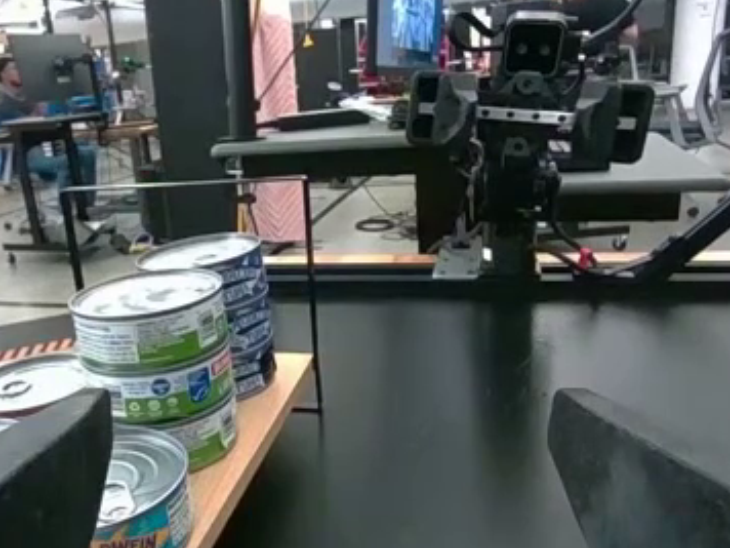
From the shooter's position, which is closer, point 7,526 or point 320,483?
point 7,526

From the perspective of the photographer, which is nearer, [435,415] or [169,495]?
[169,495]

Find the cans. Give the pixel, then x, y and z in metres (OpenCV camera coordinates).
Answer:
(150, 343), at (-0.110, 0.036, 0.327)

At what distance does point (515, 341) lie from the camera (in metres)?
0.625

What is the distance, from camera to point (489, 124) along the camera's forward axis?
592 millimetres

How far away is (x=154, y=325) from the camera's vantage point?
326 millimetres

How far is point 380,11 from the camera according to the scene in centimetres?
108.2

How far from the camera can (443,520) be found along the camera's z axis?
0.383m

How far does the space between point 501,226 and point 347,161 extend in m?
0.412

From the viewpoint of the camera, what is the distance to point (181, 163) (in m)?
3.441

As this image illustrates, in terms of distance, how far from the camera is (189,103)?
338.3cm

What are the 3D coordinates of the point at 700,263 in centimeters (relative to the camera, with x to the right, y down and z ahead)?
(35.4, -1.0, 76.3)

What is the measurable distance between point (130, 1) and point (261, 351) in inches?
212.98

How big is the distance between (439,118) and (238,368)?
279 mm

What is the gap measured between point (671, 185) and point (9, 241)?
4.738 meters

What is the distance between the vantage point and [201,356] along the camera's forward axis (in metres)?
0.344

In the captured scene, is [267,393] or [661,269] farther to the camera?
[661,269]

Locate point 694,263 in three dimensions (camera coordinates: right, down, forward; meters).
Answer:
(0.348, -0.010, 0.765)
